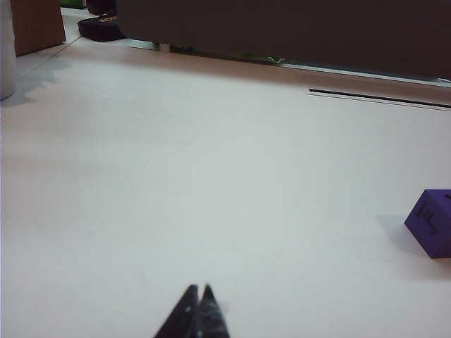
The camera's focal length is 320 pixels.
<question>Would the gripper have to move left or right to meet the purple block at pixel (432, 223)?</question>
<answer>Right</answer>
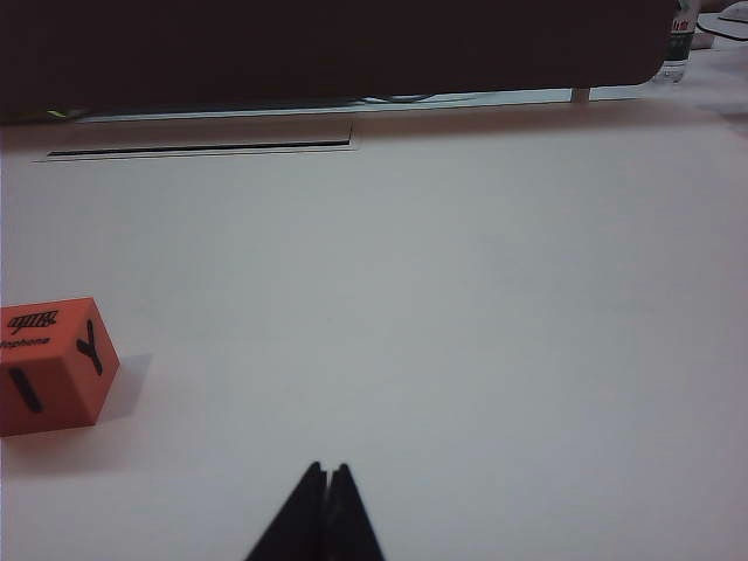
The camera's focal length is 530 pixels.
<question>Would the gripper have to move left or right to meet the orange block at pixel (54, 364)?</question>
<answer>Left</answer>
